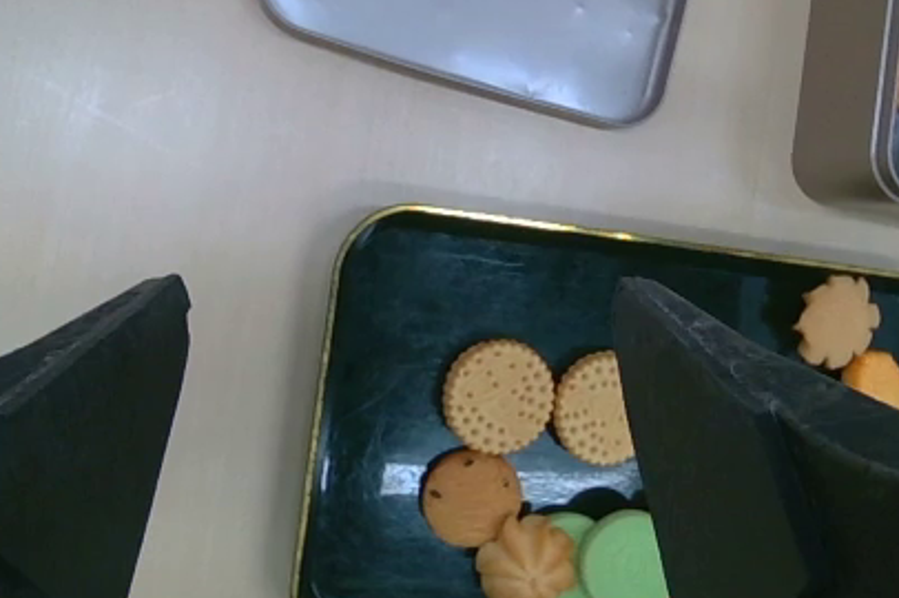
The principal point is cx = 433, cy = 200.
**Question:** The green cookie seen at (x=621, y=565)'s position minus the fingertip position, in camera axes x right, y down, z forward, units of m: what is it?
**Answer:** (0.085, 0.138, 0.215)

